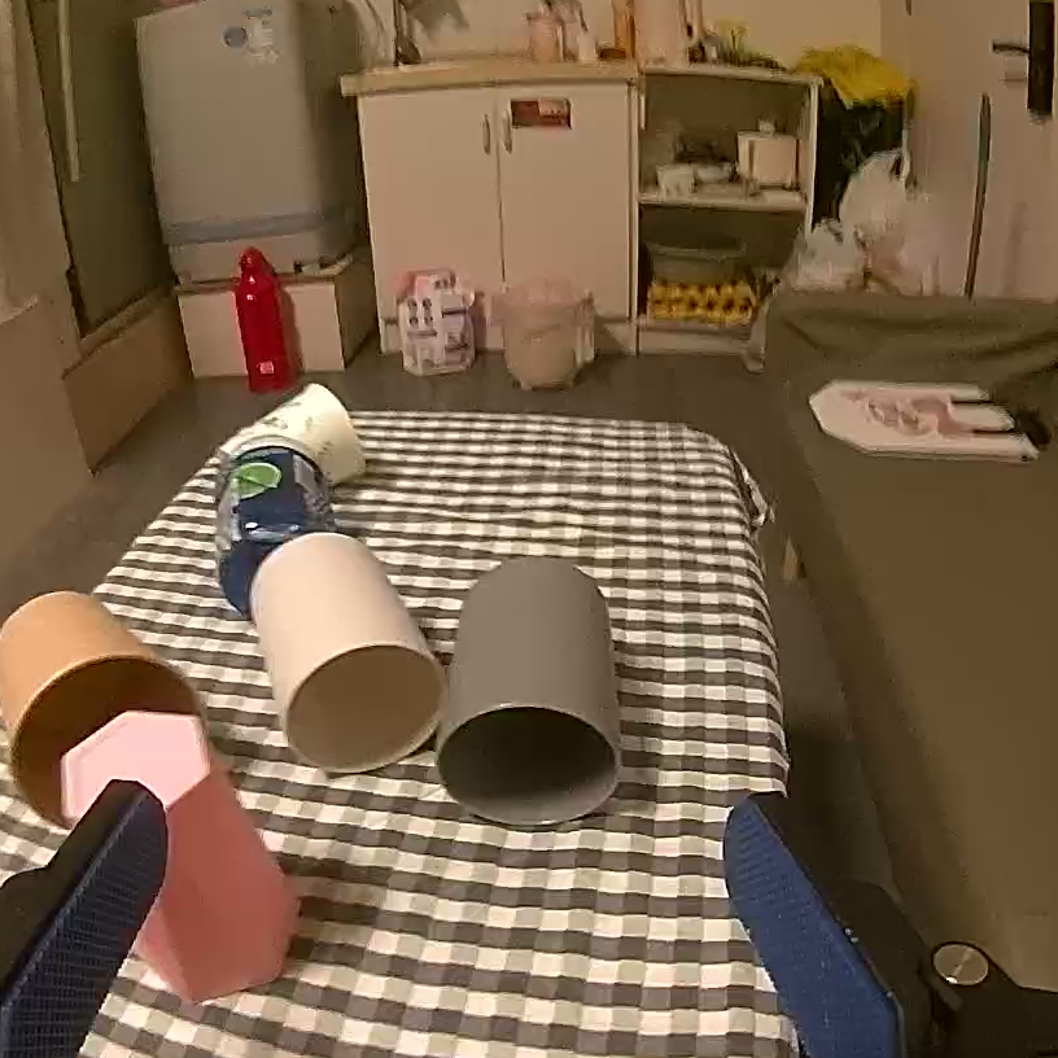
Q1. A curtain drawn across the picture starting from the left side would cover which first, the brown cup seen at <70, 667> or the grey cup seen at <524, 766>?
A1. the brown cup

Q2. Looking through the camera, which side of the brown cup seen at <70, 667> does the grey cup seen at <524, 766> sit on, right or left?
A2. right

